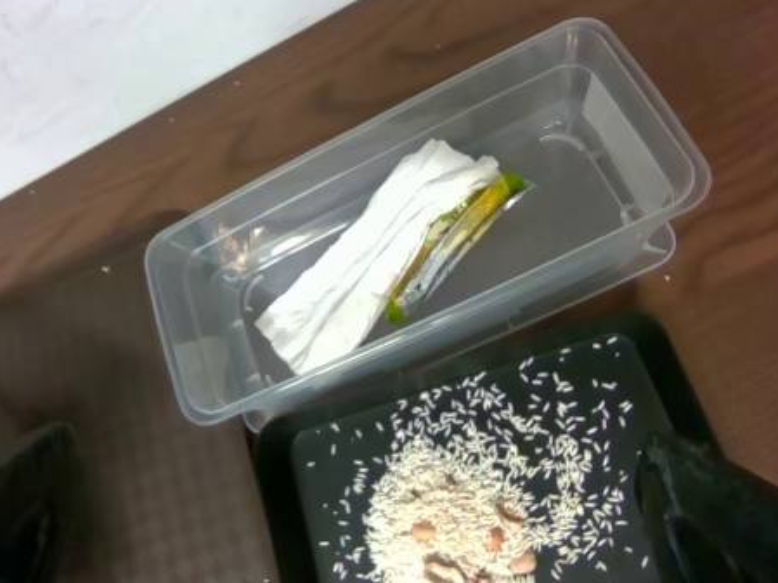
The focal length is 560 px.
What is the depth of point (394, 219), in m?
0.397
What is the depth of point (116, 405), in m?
0.462
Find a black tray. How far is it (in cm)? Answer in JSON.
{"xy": [300, 486], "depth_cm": 40.0}
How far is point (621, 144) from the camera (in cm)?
35.0
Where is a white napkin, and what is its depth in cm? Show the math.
Location: (316, 321)
Edge pixels: (284, 357), (467, 156)
Size in the image = sqrt((467 - 284)^2 + (357 - 156)^2) = 272 px
Actual size ≈ 19.6 cm
Distance from the camera = focal length * actual size / size in the image = 560 * 19.6 / 272 = 40.4 cm
